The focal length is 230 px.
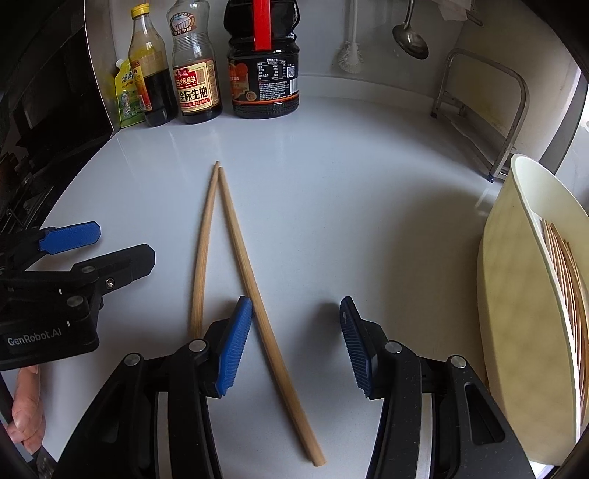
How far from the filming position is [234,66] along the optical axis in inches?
8.53

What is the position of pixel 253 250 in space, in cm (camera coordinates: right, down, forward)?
(-2.9, -0.1, 15.2)

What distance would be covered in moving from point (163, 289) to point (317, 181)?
153 mm

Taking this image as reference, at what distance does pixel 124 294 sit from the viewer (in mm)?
130

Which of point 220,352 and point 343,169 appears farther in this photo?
point 343,169

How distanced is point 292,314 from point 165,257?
10.3 centimetres

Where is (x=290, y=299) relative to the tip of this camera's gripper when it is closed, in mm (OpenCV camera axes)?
(-4, -8, 3)

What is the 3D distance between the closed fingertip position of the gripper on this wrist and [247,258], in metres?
0.05

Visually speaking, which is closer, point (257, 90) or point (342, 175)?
point (342, 175)

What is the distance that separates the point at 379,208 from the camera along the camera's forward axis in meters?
0.18

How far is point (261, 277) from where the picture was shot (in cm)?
14.0

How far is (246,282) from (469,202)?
23.6 centimetres

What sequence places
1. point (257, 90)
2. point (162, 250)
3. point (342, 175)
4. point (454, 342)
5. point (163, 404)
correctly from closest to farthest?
point (163, 404) → point (454, 342) → point (162, 250) → point (342, 175) → point (257, 90)

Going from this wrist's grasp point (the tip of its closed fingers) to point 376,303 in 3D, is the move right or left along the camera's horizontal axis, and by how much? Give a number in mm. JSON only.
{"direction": "right", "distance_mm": 48}

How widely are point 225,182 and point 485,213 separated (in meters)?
0.27

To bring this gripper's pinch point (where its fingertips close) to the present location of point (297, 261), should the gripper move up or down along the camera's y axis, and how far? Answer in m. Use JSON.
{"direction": "up", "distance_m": 0.030}

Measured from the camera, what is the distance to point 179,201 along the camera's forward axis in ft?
0.60

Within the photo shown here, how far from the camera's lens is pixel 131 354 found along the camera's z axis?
0.06m

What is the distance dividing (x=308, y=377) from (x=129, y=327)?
0.397 ft

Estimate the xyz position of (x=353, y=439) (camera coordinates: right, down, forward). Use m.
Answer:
(0.030, 0.098, 0.084)

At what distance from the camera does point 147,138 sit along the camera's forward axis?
0.28 m

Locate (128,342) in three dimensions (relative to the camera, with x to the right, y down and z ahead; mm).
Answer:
(-111, 61, 110)

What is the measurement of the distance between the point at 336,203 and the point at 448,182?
148mm

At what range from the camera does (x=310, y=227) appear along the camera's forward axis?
6.41 inches

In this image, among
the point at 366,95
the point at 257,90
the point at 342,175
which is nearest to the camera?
the point at 342,175

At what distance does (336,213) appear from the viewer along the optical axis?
0.17 meters

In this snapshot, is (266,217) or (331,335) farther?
(266,217)
